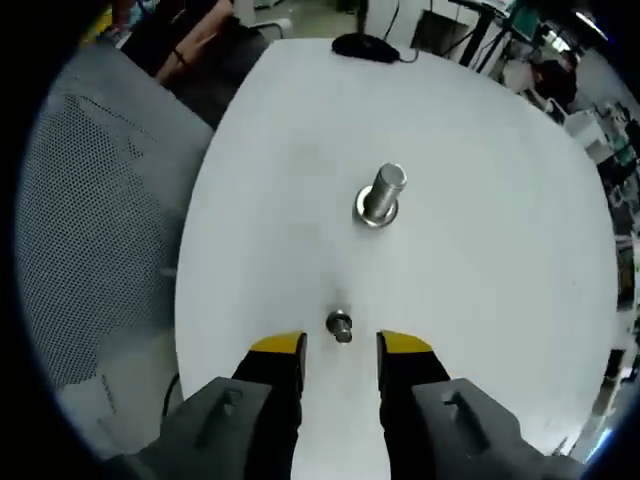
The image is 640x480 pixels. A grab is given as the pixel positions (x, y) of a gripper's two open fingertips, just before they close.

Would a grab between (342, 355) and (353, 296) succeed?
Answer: Yes

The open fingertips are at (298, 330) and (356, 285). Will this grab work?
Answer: No

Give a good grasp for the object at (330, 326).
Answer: [[324, 290], [357, 358]]

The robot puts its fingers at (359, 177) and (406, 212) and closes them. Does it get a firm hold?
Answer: Yes

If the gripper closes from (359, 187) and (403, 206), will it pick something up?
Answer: Yes

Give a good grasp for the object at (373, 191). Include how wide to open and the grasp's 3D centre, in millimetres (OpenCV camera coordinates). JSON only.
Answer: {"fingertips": [[357, 183], [405, 211]], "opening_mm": 41, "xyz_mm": [36, -32, 150]}

